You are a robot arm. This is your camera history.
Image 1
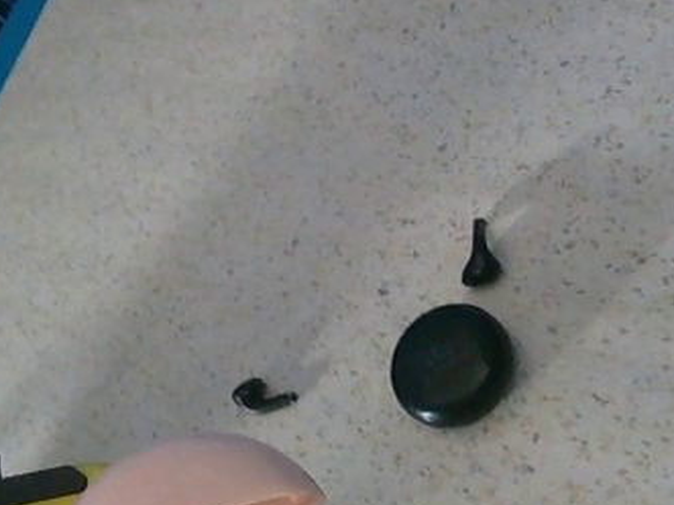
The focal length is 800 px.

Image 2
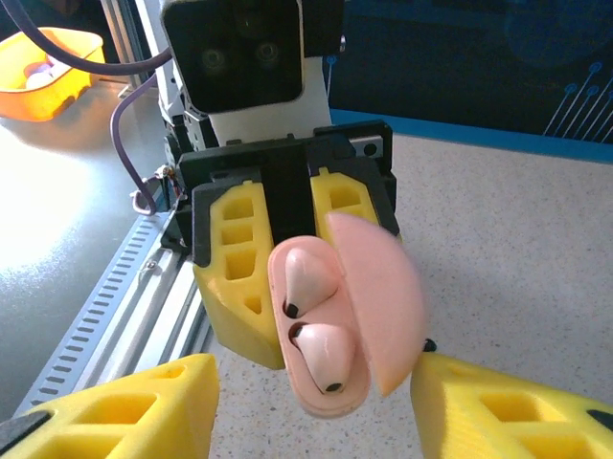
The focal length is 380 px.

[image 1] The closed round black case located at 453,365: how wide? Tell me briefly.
Around 0.048 m, I'd say.
